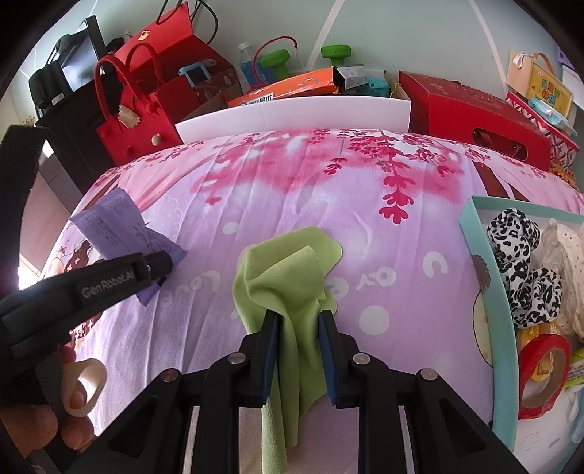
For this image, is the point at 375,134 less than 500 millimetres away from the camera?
Yes.
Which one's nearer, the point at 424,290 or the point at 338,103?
Should be the point at 424,290.
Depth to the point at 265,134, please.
It's about 282 millimetres away.
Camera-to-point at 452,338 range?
Depth: 105 millimetres.
